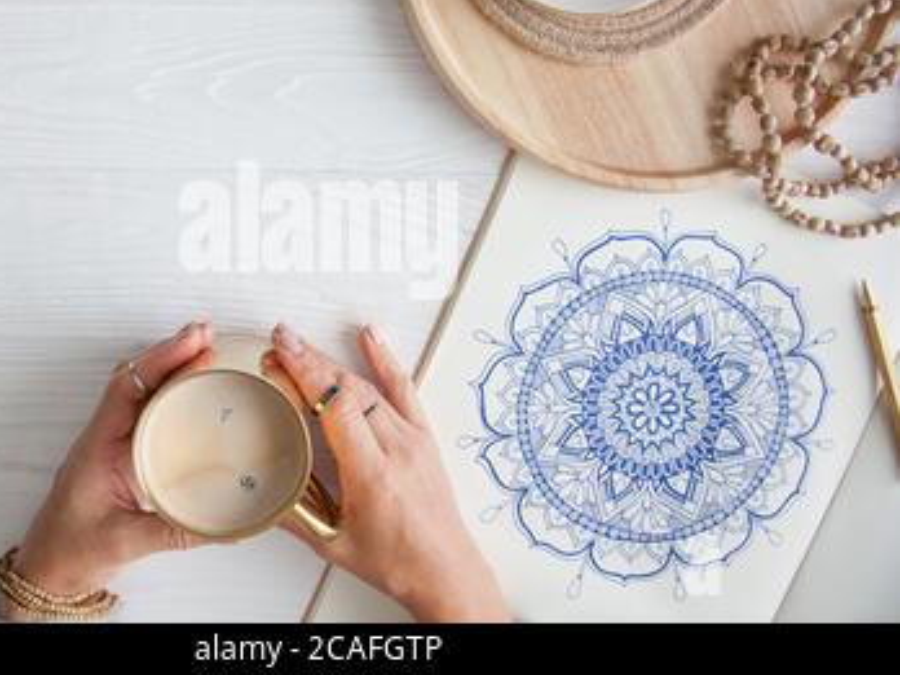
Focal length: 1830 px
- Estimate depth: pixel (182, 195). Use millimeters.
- 1021 millimeters
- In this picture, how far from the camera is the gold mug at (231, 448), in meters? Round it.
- 0.91 meters
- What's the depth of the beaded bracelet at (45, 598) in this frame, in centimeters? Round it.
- 101 centimeters
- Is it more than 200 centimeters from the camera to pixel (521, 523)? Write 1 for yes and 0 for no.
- 0
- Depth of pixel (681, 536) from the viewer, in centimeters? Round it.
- 102 centimeters
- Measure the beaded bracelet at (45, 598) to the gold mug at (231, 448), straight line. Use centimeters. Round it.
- 18 centimeters
